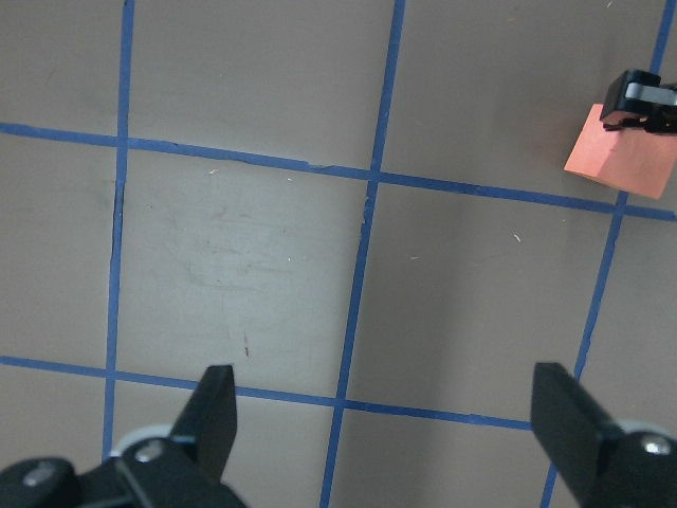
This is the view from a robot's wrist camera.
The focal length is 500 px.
Question: Give me the depth of the spot at (402, 278). Report lengths in cm.
Answer: 49.1 centimetres

Question: Please give distance of the spot at (5, 163) from the spot at (554, 302). Report lengths in cm.
Answer: 55.0 centimetres

Question: The spot at (554, 302) is how far from the camera, in cm?
Answer: 49.6 centimetres

Question: Estimate depth: the spot at (75, 72). Report lengths in cm.
Answer: 45.1 centimetres

Question: The spot at (638, 175) — depth, in cm?
Answer: 40.8 centimetres

Question: How far is the spot at (5, 163) from me, looking through this camera, in cm?
Answer: 46.8 centimetres

Question: Give me the depth of the spot at (41, 114). Report lengths in cm.
Answer: 45.9 centimetres

Question: Estimate depth: the spot at (114, 341). Report lengths in cm.
Answer: 50.5 centimetres

